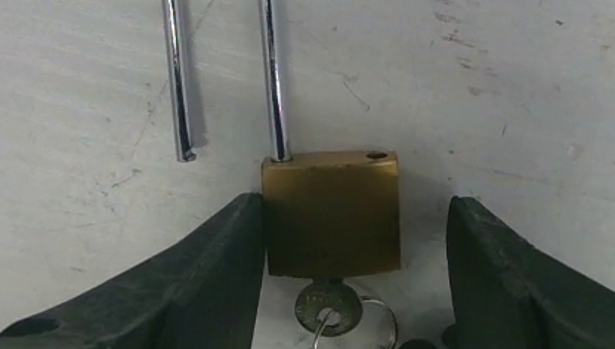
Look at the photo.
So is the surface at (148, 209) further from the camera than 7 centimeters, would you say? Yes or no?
Yes
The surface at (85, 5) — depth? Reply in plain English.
It's 14.0 centimeters away.
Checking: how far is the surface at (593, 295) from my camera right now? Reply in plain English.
It's about 8.4 centimeters away.
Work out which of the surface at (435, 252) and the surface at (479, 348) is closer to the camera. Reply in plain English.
The surface at (479, 348) is closest.
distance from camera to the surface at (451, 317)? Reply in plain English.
Somewhere near 16.2 centimeters.
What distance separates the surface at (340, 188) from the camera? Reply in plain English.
The surface at (340, 188) sits about 13.8 centimeters away.
